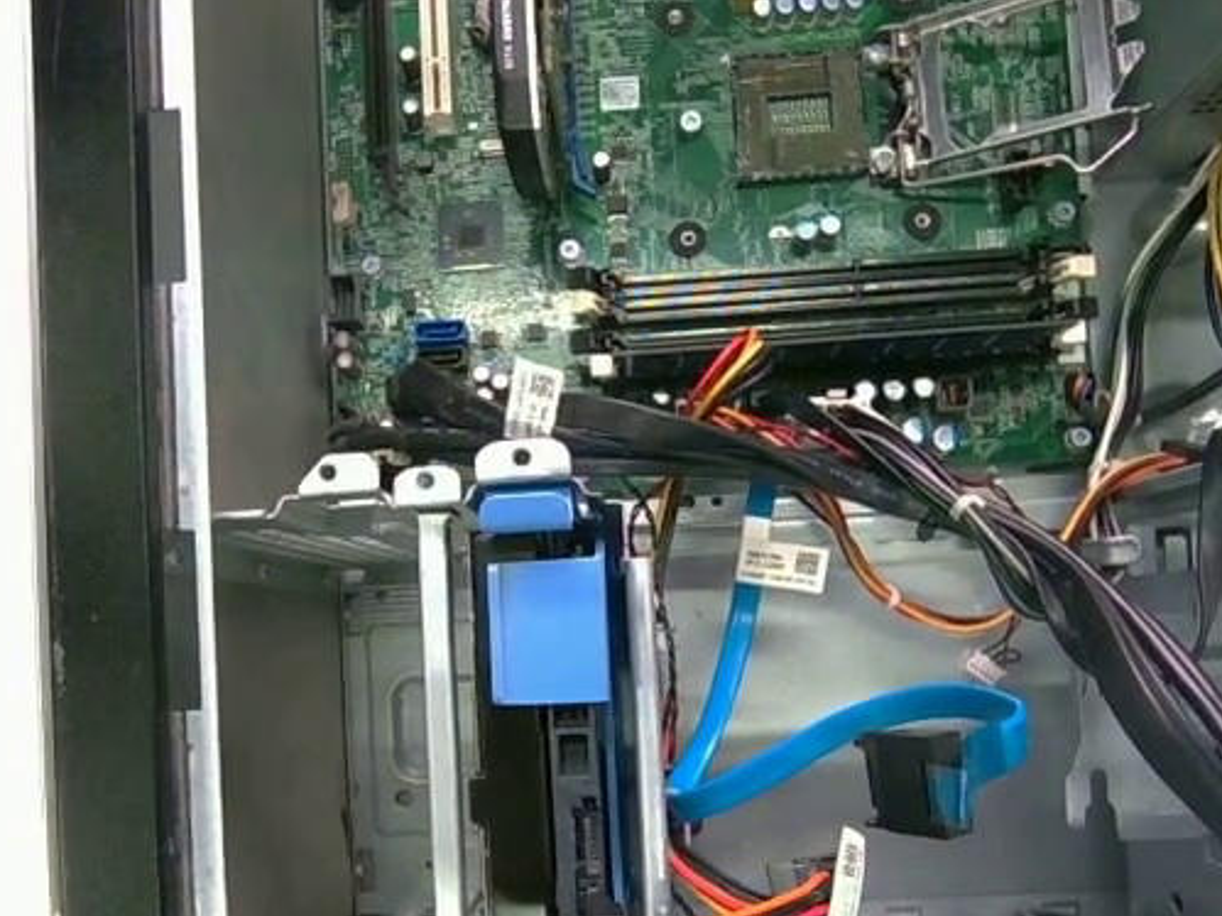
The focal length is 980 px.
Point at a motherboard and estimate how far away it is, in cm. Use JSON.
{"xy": [591, 189], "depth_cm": 31.4}
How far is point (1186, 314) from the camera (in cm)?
30.8
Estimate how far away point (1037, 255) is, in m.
0.295
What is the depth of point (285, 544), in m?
0.236
